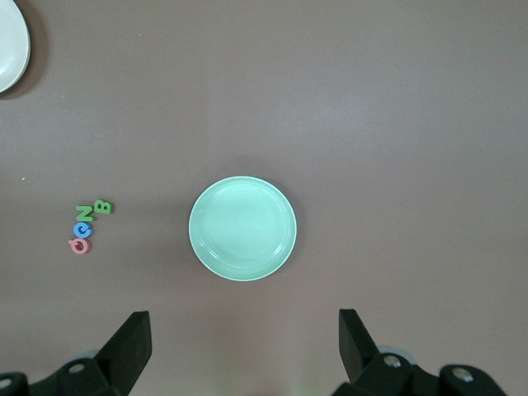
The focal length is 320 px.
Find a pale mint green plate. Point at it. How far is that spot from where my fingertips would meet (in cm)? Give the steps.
Where the fingertips would meet: pixel (244, 315), depth: about 16.4 cm
Pale mint green plate: pixel (242, 226), depth: about 60.9 cm
Ahead = object depth - fingertip depth = 60.9 - 16.4 = 44.5 cm
Right of the fingertips: about -3.3 cm
Down from the fingertips: about -0.8 cm
Distance = sqrt(ahead^2 + right^2 + down^2) = sqrt(44.5^2 + (-3.3)^2 + (-0.8)^2) = 44.6 cm
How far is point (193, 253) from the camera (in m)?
0.62
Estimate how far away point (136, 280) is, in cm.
63.3
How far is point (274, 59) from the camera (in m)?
0.57
